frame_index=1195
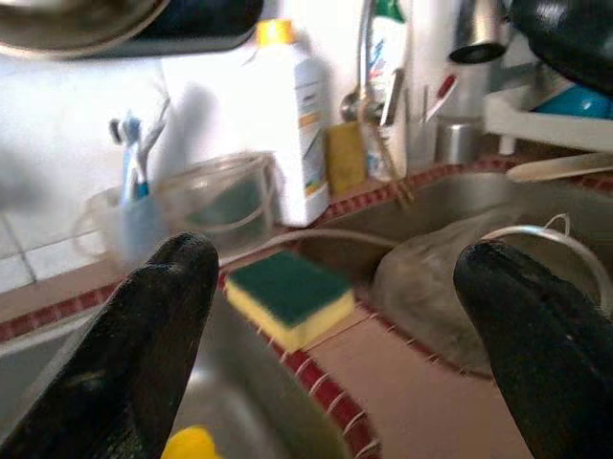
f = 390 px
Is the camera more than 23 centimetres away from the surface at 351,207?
yes
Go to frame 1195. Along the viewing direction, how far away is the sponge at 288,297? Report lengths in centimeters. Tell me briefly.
The depth is 31.1 centimetres.
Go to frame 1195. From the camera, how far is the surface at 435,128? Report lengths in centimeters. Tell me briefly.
I'd say 60.7 centimetres.
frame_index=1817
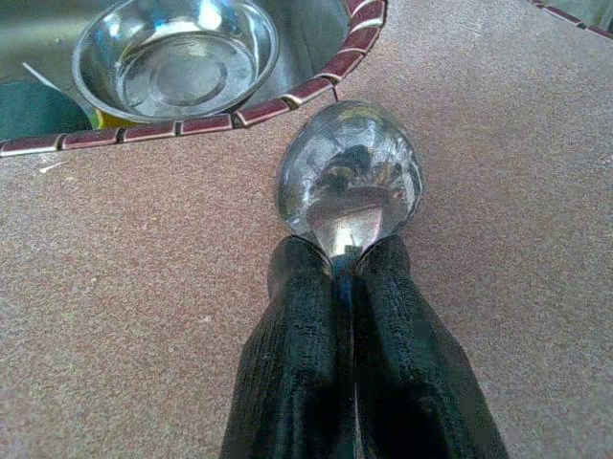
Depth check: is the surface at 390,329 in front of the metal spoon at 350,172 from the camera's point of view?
yes
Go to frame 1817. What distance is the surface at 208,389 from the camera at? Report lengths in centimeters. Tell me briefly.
9.1 centimetres from the camera.
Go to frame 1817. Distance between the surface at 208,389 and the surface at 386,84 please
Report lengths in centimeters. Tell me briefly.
I'd say 11.9 centimetres.
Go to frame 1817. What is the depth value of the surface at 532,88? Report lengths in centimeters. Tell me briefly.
Looks like 14.5 centimetres.
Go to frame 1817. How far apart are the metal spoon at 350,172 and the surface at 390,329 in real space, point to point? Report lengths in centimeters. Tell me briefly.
About 5.5 centimetres.
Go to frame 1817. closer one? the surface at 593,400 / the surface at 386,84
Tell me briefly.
Looks like the surface at 593,400.
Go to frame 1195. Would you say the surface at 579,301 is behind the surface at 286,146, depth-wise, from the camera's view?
no
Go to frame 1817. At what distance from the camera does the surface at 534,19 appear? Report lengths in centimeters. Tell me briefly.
Close to 16.7 centimetres.
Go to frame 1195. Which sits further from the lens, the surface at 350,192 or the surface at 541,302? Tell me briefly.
The surface at 350,192 lies farther out.
